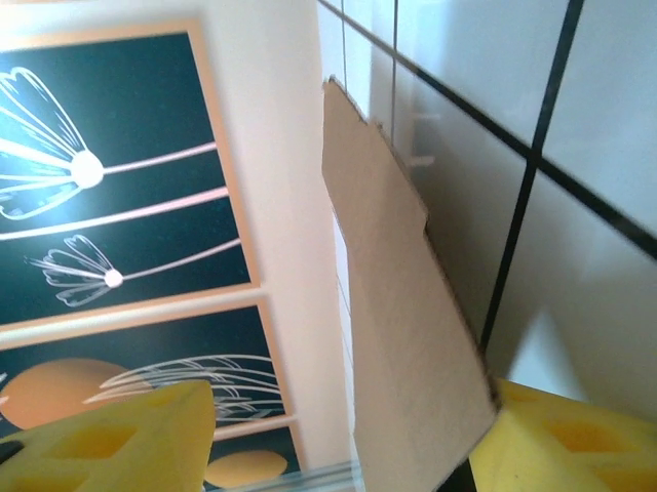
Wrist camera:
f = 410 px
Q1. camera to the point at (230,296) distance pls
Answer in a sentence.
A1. Its depth is about 0.558 meters.

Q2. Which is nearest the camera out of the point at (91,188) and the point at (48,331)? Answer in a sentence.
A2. The point at (91,188) is nearer.

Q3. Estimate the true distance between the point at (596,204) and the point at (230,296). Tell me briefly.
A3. 0.521 meters

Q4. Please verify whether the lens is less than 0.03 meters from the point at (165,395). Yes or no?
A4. no

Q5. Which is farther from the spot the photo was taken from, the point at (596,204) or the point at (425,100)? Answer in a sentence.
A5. The point at (425,100) lies farther out.

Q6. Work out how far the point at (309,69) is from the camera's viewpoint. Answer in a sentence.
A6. The camera is 0.386 meters from the point at (309,69).

